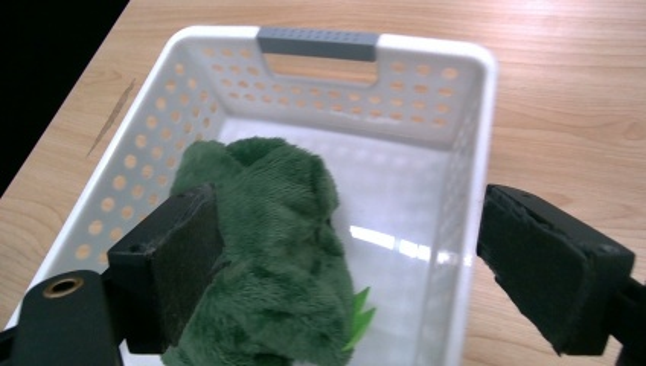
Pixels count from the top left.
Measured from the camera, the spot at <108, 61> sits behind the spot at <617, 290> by 30.4 cm.
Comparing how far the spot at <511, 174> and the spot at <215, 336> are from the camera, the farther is the spot at <511, 174>.
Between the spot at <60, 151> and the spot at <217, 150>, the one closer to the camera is the spot at <217, 150>.
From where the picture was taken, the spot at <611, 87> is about 23.7 cm away.
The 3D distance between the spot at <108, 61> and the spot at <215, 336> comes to 35.0 cm.
